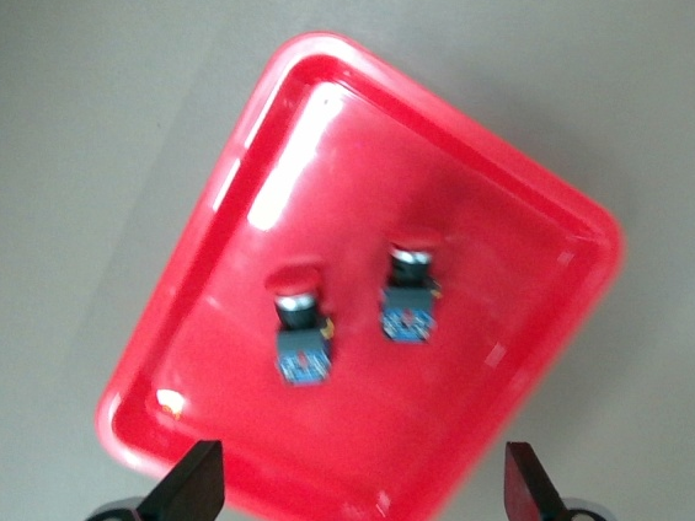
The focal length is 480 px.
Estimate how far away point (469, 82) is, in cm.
31.7
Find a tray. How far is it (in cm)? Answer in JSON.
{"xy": [491, 377], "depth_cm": 36.9}
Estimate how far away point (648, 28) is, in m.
0.315
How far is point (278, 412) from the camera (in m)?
0.375
